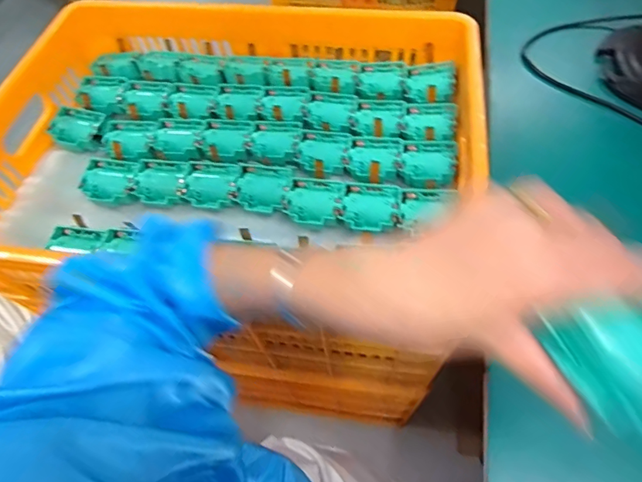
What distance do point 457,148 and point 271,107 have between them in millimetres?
287

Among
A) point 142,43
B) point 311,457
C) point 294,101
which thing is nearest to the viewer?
point 311,457

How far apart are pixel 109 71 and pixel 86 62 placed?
0.064 m

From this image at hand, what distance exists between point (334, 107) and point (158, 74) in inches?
11.94

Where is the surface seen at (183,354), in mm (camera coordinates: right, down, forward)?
(-96, 77, 322)

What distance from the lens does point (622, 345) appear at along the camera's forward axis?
0.222 meters

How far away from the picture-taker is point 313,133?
645mm

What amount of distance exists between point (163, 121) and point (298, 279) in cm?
49.6

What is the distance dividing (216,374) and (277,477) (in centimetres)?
24.5

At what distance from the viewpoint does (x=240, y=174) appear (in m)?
0.614

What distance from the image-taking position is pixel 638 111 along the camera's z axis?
1.931 ft

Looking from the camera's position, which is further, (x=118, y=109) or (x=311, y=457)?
(x=118, y=109)

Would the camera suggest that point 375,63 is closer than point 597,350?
No

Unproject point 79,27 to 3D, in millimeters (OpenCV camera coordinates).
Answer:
(-395, -351, 697)

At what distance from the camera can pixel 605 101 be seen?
0.614 metres

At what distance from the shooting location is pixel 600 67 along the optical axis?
645mm

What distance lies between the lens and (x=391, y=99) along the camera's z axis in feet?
2.130

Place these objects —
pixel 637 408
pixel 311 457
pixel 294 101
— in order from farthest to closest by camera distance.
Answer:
pixel 294 101 → pixel 311 457 → pixel 637 408

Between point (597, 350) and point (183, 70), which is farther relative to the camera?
point (183, 70)

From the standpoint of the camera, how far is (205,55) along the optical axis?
2.411 feet

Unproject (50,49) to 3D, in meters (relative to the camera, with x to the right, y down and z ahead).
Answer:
(-0.425, -0.302, 0.671)

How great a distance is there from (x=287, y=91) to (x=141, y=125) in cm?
23.3

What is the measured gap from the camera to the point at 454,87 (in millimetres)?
641
